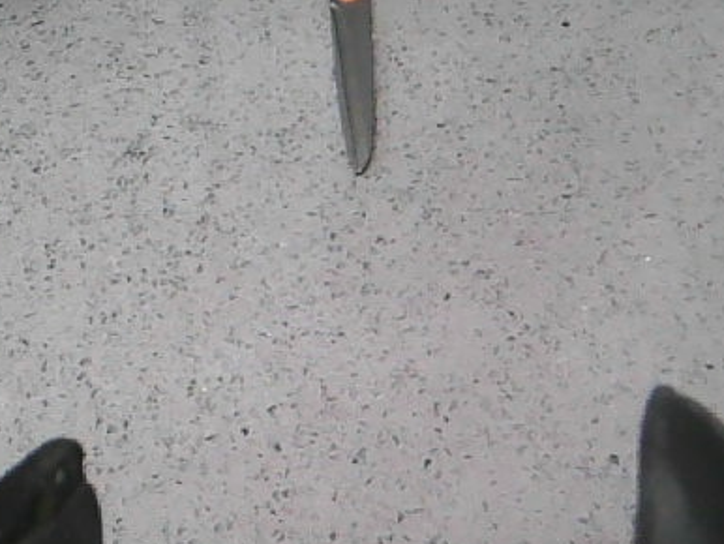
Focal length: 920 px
How far is the spot at (659,87) from me, looking through this camera?
=> 337 millimetres from the camera.
How far is the spot at (218,533) from me, looking through this camera?
=> 244 millimetres from the camera.
How far is the spot at (683,77) from me, looking through this camera?
=> 341 millimetres from the camera.
How far is the spot at (621,182) from me, looking through this camera?
=> 313 millimetres from the camera.
How far is the spot at (527,289) from me, looking through this camera?
=> 289 millimetres from the camera.
How far is the spot at (355,347) from me, looking through this camera?
=> 274 millimetres from the camera.
